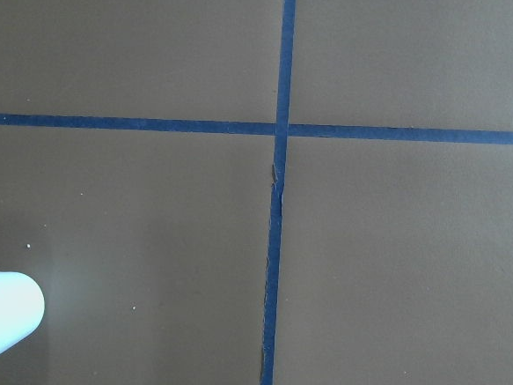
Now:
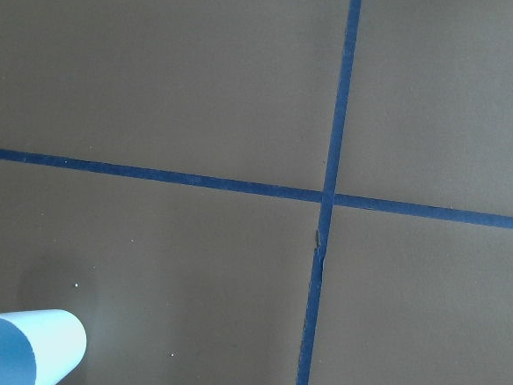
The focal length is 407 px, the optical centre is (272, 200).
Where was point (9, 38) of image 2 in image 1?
out of view
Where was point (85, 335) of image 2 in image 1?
[43, 295]
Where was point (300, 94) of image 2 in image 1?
[243, 21]
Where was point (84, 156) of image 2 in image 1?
[23, 110]
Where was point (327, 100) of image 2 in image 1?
[273, 25]
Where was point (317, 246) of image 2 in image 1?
[274, 181]
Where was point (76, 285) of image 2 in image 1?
[28, 245]
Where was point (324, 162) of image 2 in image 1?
[274, 92]
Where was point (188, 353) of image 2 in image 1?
[150, 305]
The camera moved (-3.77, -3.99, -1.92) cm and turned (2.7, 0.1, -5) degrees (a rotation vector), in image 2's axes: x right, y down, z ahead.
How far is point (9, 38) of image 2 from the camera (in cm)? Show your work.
Match in image 1: out of view, so can't triangulate
Depth by eye ≈ 39.6 cm
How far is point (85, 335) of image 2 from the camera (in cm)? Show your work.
Match in image 1: (43, 295)
Lens distortion: small
Without the rotation = (43, 295) rotated by (-2.7, -0.1, 5) degrees = (31, 295)
Parallax in x = 31 − 85 = -54 px
Pixels from centre = 31 − 272 = -241 px
Depth = (focal length × move right − pixels from centre × move ahead) / parallax = (407 × (-3.77) − (-241) × (-1.92)) / (-54) = (-1534.39 − 462.72) / (-54) = -1997.11 / (-54) = 37.0 cm
